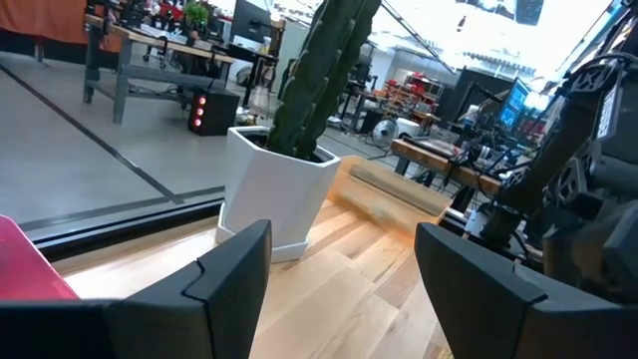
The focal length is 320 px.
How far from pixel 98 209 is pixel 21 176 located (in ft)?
1.76

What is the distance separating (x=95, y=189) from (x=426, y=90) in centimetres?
425.2

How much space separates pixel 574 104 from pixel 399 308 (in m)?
0.39

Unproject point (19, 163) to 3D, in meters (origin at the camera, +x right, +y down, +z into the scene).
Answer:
(-1.889, -0.122, 2.001)

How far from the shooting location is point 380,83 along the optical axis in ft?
16.70

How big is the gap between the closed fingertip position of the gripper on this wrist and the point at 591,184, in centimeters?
26.7

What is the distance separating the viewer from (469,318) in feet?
0.25

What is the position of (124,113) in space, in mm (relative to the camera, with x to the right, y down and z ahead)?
(-2116, -744, 3441)

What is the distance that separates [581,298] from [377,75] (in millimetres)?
5357

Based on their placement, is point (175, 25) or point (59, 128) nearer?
point (59, 128)

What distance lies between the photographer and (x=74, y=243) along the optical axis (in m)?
0.32

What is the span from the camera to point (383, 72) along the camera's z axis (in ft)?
16.61

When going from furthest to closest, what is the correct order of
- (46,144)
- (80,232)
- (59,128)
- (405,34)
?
(405,34) → (59,128) → (46,144) → (80,232)

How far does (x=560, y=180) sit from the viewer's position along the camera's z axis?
29.4 centimetres

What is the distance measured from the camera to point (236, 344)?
0.07 meters

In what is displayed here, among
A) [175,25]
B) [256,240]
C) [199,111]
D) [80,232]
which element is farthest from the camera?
[199,111]

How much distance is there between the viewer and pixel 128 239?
1.184ft

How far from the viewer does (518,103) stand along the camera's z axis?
2.79m

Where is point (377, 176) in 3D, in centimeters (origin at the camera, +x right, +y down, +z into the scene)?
(13.9, -1.6, 80.1)

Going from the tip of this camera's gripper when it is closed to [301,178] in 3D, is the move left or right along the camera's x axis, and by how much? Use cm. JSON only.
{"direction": "left", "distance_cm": 3.2}

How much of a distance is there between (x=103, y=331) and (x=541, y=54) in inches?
222.79

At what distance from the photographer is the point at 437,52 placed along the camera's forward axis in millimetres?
4888

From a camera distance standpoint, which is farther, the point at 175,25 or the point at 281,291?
the point at 175,25

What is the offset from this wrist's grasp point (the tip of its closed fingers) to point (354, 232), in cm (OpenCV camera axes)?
(4.7, 6.8, 45.3)

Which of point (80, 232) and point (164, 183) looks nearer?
point (80, 232)

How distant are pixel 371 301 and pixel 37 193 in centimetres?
216.8

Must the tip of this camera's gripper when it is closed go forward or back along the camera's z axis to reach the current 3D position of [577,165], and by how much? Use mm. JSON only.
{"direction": "forward", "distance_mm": 172}
